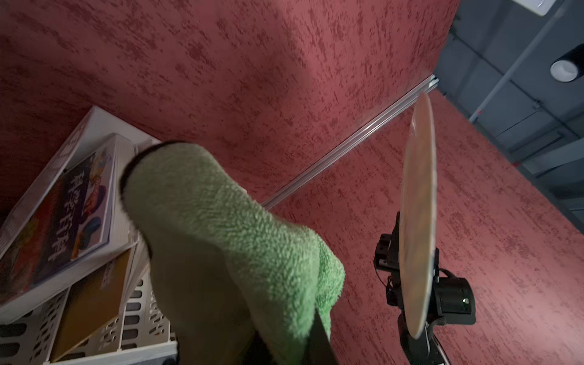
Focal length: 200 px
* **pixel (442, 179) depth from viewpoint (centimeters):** 70
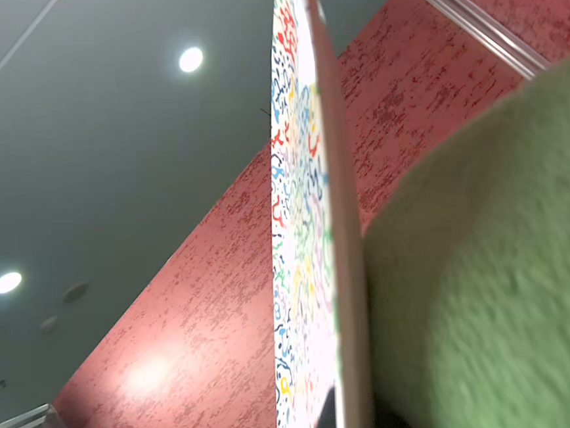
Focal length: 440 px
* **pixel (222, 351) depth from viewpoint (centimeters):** 85
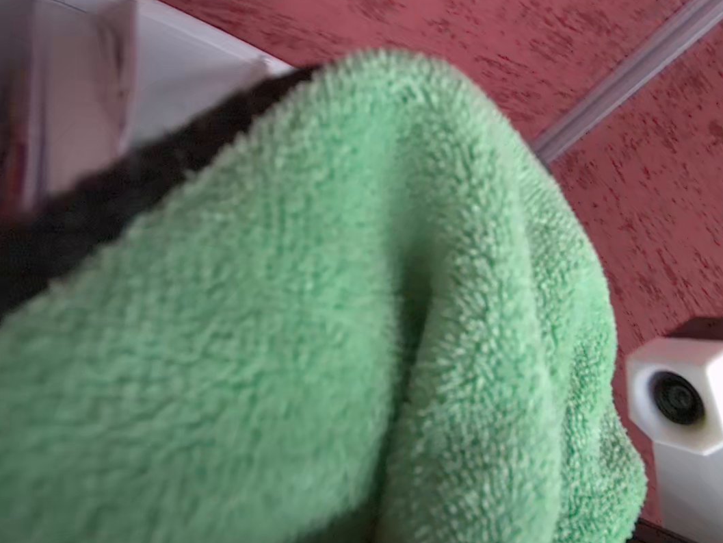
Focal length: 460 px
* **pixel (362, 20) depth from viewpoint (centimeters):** 41
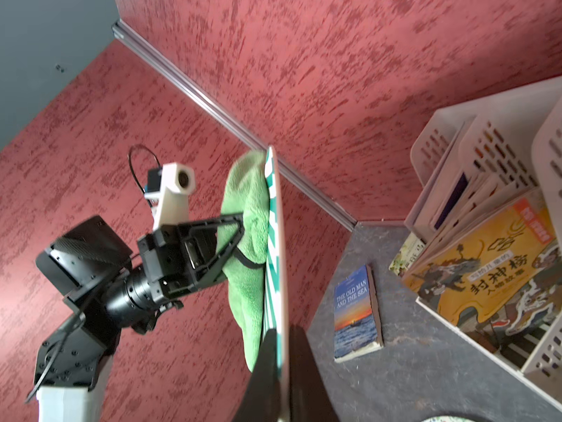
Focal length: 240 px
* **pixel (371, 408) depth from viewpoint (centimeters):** 49
